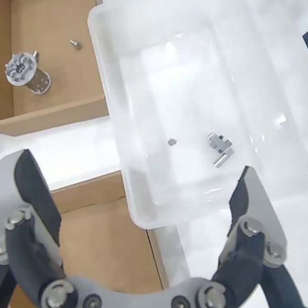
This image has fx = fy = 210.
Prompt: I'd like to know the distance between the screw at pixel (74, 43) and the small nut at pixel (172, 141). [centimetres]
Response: 24.6 cm

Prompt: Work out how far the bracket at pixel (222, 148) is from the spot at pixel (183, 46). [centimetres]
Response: 18.2 cm

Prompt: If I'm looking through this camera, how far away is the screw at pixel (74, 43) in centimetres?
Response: 36.1 cm

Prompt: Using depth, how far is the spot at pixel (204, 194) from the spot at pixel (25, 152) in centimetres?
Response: 27.2 cm

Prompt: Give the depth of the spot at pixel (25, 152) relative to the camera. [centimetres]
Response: 10.3 cm

